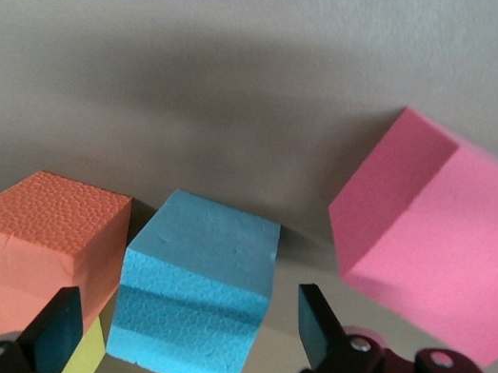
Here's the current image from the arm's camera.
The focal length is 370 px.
<question>How big is the gap between the gripper tips and the light blue block near <192, 293>?</question>
<answer>2.6 cm</answer>
